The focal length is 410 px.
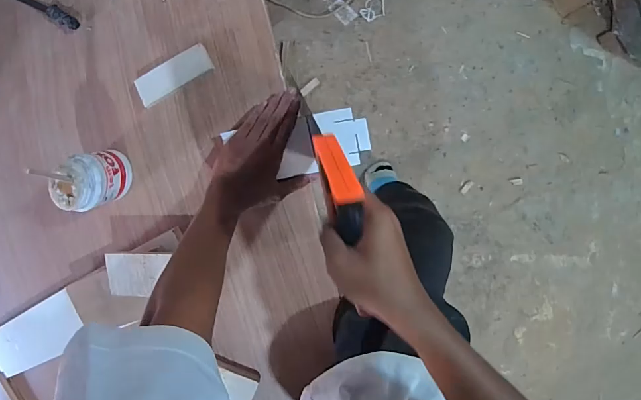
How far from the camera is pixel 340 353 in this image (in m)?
0.504

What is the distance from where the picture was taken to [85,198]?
47.4 cm

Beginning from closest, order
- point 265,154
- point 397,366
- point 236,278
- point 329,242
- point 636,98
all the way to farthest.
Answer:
point 329,242 < point 397,366 < point 265,154 < point 236,278 < point 636,98

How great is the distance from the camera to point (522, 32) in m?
1.247

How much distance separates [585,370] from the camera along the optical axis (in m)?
1.496

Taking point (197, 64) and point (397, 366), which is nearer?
point (397, 366)

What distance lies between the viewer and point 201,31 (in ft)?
1.814

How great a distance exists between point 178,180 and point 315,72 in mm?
823

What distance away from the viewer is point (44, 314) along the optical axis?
609 millimetres

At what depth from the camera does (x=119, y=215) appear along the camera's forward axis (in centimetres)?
60.1

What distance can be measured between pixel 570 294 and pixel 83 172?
169.1 cm

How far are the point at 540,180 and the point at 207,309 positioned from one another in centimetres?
133.9

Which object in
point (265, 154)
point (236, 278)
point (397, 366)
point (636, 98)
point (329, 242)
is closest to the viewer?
point (329, 242)

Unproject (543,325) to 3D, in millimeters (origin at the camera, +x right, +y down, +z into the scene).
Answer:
(909, 495, 1423)

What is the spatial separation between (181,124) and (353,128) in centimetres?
25.3

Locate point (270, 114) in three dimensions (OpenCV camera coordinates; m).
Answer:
(-0.068, -0.117, 0.545)

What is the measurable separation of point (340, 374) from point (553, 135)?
4.146 ft

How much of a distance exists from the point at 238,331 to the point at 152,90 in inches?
15.68

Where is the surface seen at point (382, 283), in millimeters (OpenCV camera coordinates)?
(50, 67, 321)

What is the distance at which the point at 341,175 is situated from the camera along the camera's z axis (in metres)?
0.341

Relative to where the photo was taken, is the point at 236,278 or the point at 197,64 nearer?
the point at 197,64

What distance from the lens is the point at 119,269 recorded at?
0.556m
